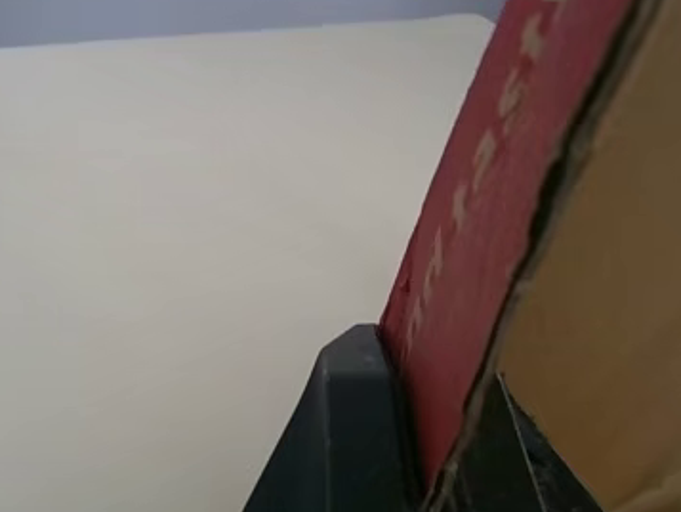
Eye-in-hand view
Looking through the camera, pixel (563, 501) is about 66 millimetres away.
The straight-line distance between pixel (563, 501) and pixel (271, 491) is 26 millimetres.
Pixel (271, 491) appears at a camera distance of 66 millimetres.
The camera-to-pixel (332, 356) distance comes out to 79 millimetres.
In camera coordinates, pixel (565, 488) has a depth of 67 millimetres.
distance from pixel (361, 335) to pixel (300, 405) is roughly 15 millimetres
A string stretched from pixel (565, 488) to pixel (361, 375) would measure 22 millimetres.
